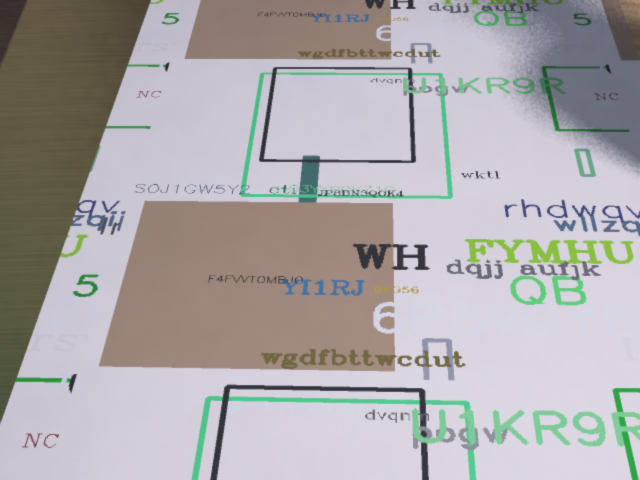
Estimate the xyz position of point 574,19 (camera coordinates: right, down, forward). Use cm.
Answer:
(11.0, -9.6, 48.3)

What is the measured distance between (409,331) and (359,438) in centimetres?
4.4

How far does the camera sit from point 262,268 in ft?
1.17

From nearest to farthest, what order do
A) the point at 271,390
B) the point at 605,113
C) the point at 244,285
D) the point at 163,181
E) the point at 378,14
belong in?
the point at 271,390 < the point at 244,285 < the point at 163,181 < the point at 605,113 < the point at 378,14

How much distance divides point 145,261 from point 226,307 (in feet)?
0.12

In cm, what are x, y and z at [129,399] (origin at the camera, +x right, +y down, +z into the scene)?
(-5.3, 4.5, 31.3)

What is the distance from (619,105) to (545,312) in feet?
0.41

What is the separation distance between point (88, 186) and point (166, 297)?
6.9 centimetres

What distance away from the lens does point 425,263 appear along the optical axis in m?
0.36

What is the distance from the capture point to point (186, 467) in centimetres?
29.4

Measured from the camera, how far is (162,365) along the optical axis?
1.061ft

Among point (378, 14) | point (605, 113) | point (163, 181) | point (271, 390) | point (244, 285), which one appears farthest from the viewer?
point (378, 14)

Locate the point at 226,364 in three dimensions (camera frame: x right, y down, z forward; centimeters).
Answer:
(-2.7, 3.6, 32.3)

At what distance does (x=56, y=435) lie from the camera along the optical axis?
30.3 cm

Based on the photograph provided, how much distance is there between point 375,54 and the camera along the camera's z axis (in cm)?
46.3

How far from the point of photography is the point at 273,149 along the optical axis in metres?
0.41

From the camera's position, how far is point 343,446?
0.978 feet

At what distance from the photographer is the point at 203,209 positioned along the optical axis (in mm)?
382

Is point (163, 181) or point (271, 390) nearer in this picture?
point (271, 390)

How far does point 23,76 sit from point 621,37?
0.25 metres

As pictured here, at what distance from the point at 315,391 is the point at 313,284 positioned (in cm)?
4.6

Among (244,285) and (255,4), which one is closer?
(244,285)

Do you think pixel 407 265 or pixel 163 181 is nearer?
pixel 407 265
